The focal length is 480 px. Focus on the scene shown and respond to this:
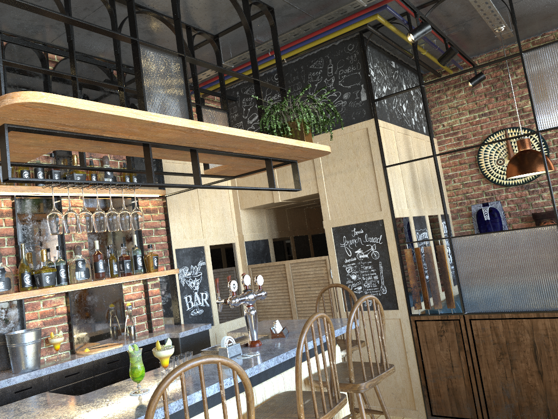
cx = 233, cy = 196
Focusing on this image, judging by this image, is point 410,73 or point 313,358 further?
point 410,73

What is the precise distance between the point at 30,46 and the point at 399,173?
3256 mm

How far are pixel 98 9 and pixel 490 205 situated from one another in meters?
4.35

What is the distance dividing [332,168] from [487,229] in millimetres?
2012

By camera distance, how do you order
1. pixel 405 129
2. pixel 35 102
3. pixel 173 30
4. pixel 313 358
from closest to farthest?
pixel 35 102, pixel 313 358, pixel 173 30, pixel 405 129

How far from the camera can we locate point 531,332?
11.3 ft

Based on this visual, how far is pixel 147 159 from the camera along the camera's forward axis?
2.42 meters

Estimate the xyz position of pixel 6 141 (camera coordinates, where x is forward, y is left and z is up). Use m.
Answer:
(1.85, 0.87, 0.22)

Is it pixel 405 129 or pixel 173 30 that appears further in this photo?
pixel 405 129

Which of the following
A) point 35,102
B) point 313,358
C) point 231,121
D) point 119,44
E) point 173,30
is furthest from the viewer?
point 231,121

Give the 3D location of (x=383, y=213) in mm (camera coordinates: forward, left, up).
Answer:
(4121, -1287, -137)

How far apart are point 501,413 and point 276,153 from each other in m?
2.57

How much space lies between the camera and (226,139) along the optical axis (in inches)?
102

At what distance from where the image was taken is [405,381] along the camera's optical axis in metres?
4.00

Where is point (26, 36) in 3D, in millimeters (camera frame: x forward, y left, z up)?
(3574, 1539, 1192)

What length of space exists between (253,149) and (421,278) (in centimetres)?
199

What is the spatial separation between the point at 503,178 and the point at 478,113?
77cm

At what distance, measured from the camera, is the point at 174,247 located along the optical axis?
4.39m

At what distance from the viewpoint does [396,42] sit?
15.2 feet

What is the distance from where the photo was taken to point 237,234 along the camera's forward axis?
202 inches

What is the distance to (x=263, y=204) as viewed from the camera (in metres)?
4.93

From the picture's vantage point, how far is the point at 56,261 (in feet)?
11.2

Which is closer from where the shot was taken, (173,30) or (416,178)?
(173,30)
